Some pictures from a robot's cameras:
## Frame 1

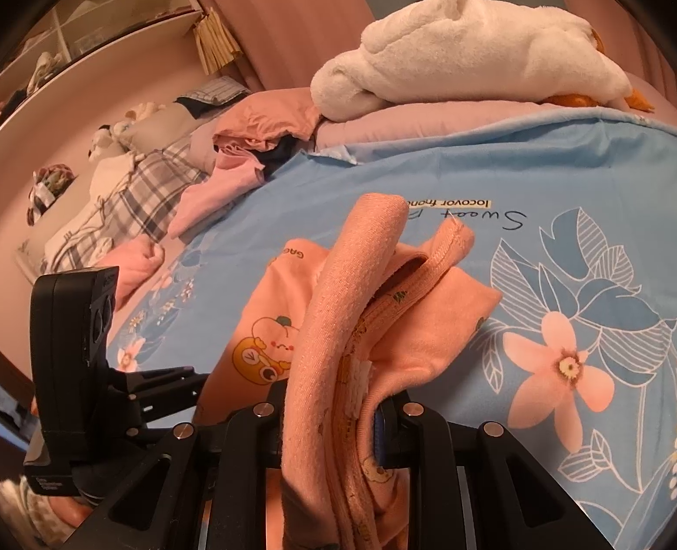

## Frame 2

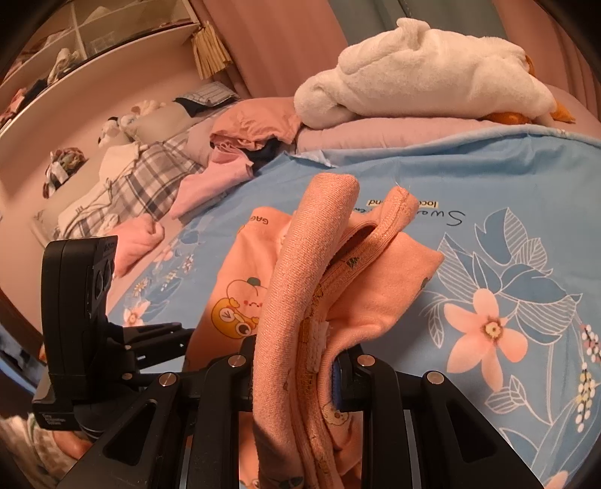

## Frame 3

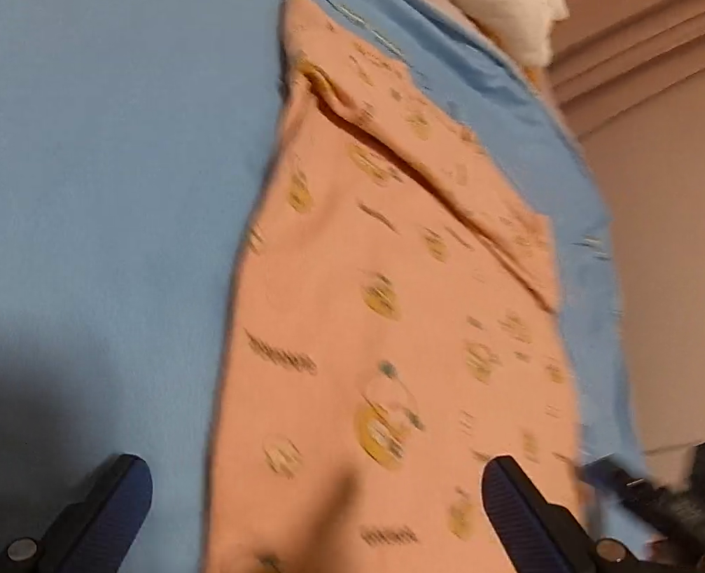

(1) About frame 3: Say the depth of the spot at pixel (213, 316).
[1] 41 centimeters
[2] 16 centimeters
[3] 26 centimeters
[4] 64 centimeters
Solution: 2
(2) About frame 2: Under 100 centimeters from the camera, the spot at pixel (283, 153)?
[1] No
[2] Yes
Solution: 2
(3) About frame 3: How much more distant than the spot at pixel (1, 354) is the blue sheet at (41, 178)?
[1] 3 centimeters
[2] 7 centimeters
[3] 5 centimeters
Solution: 1
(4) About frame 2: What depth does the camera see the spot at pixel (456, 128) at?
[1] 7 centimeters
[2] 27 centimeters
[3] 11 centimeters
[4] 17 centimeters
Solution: 2
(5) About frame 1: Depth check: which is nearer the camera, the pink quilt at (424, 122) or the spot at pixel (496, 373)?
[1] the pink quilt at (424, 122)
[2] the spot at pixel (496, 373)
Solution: 2
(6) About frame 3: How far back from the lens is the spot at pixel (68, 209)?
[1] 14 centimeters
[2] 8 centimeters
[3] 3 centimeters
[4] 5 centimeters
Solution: 1
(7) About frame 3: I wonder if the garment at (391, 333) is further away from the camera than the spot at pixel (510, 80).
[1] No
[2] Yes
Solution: 1
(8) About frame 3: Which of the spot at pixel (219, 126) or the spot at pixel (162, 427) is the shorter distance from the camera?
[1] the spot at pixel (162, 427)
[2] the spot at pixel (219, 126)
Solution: 1
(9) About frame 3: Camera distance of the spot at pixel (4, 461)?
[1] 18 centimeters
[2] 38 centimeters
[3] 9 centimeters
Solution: 3
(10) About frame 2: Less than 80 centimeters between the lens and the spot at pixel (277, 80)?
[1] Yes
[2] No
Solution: 2
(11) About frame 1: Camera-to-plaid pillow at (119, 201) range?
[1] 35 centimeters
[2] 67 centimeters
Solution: 2
